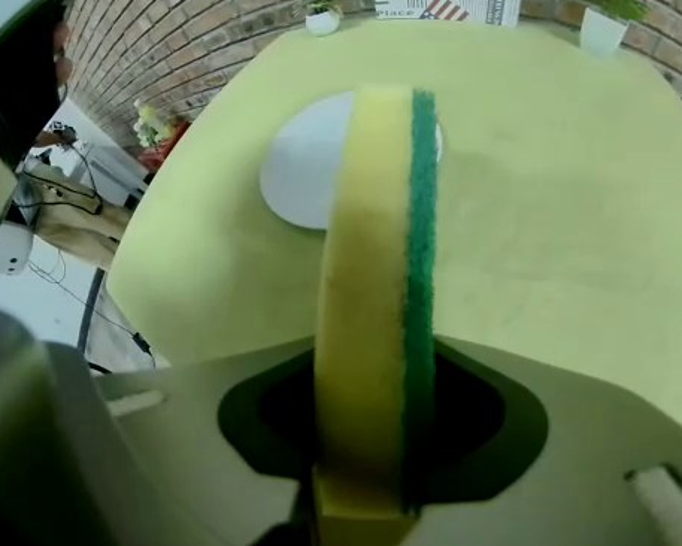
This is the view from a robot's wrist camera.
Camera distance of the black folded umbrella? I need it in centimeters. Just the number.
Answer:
Can't see any black folded umbrella
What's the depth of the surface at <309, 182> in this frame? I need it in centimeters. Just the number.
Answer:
17.2
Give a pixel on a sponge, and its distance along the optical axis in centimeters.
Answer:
<376, 270>, 8.4 cm
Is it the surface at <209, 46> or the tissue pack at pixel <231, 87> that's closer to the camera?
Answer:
No tissue pack visible
